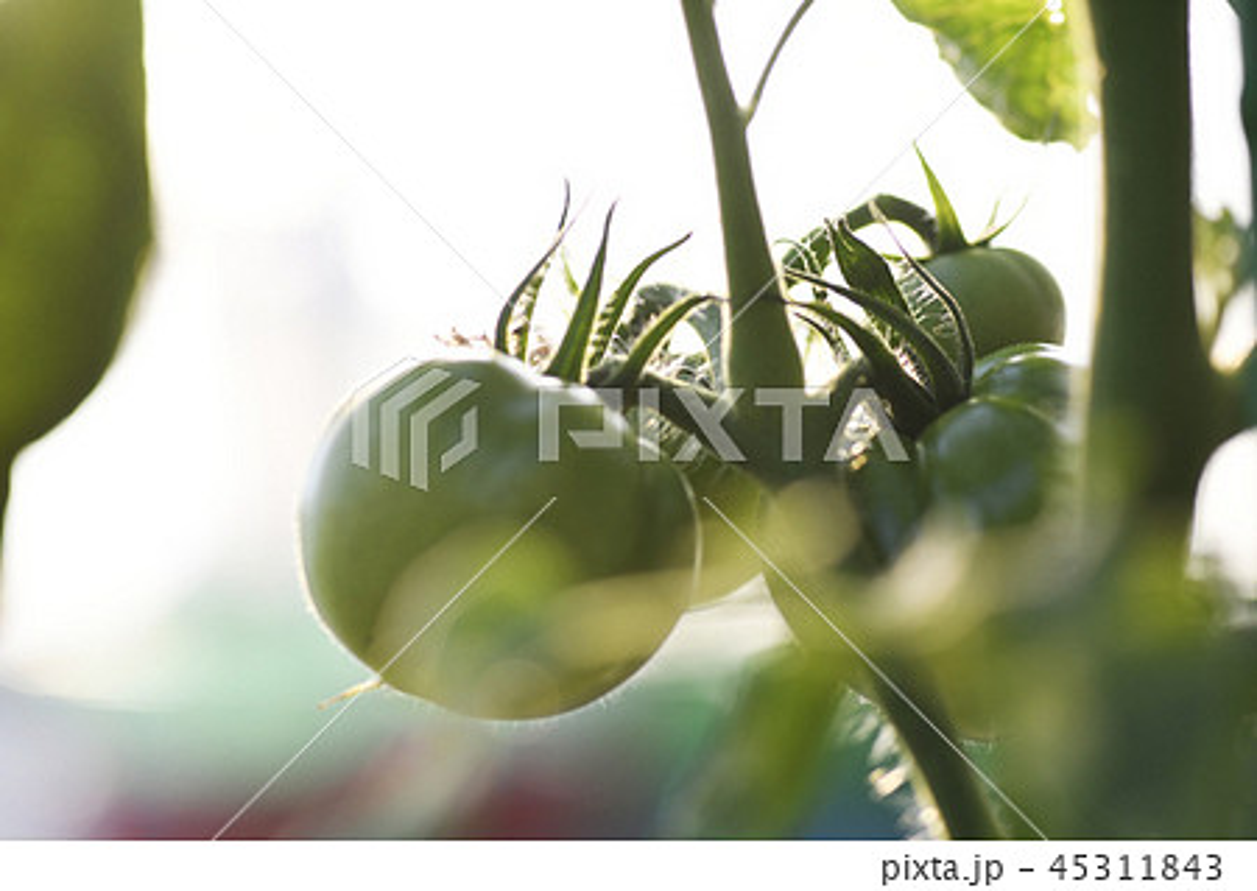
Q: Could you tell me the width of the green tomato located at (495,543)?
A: Something like 2.5in.
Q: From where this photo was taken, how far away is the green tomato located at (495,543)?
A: It's roughly 14.3in from the lens.
